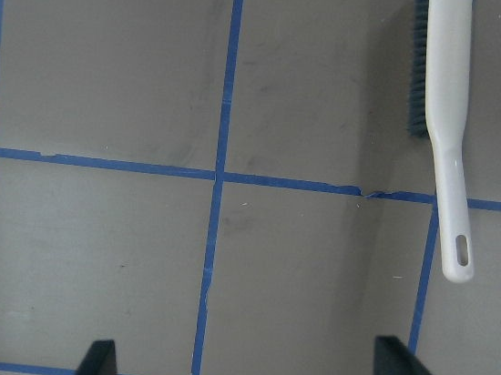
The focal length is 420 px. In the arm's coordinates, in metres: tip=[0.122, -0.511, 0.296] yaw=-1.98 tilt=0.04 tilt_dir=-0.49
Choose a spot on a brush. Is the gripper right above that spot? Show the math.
Brush: pixel (439, 90)
Where the gripper would land: (222, 234)
Error right in the image ≈ 0.203 m
Error up in the image ≈ 0.141 m
Image right, in the arm's axes = (cos(yaw), sin(yaw)) = (cos(-1.98), sin(-1.98)) = (-0.398, -0.917)
Image up, in the arm's axes = (-sin(yaw), cos(yaw)) = (0.917, -0.398)
Move = error right · image right + error up · image up = 0.203 · (-0.398, -0.917) + 0.141 · (0.917, -0.398) = (0.049, -0.242) m
New position = tip + move = (0.122, -0.511) + (0.049, -0.242) = (0.171, -0.753) m
Distance to move = √(0.049² + (-0.242)²) = 0.247 m
Lined up (within 0.02 m)? 0.247 ≥ 0.02, so no
